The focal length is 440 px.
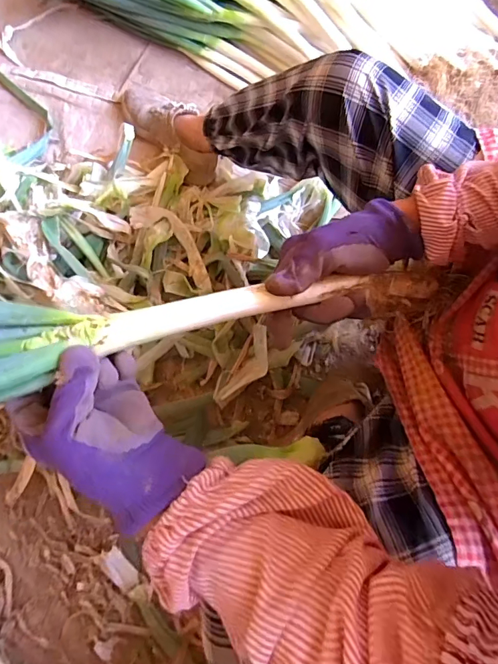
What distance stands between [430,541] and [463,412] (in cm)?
11.2

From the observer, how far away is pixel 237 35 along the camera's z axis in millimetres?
748

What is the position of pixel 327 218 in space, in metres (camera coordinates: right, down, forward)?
(0.148, -0.223, 0.779)

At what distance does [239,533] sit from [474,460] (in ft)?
0.720

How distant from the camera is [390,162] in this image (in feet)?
1.478

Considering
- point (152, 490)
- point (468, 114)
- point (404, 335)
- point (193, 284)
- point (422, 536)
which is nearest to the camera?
point (152, 490)

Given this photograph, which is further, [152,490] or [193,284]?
[193,284]

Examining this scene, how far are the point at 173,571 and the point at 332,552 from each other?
102 millimetres

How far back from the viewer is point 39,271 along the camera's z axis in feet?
2.029

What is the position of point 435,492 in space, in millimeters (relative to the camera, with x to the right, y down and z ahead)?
(163, 129, 413)

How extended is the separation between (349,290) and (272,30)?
2.036 ft

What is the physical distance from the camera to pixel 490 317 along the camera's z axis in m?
0.415

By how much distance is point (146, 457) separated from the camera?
327 millimetres

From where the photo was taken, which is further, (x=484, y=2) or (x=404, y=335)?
(x=484, y=2)

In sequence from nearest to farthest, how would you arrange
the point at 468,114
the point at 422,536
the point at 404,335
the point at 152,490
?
the point at 152,490 < the point at 422,536 < the point at 404,335 < the point at 468,114

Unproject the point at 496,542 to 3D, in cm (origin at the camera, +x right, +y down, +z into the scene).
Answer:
(19.9, 15.7, 38.8)

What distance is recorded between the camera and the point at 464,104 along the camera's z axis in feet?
2.442

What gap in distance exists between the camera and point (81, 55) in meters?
0.820

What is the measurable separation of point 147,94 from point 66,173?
0.709ft

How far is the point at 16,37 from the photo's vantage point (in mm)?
793

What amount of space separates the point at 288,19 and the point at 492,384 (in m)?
0.691

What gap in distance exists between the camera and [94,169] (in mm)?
729
